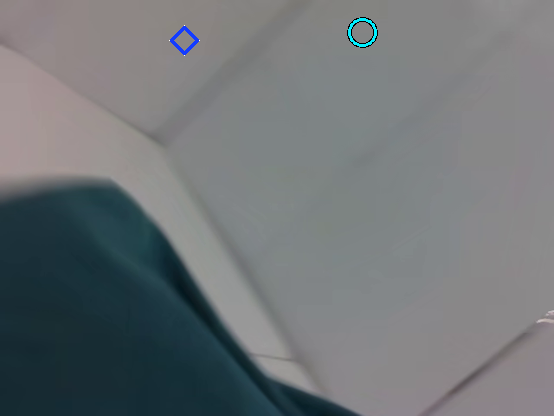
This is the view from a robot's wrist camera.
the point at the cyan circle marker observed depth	100.3 cm
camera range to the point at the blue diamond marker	103.1 cm
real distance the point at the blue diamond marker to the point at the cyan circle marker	34.4 cm
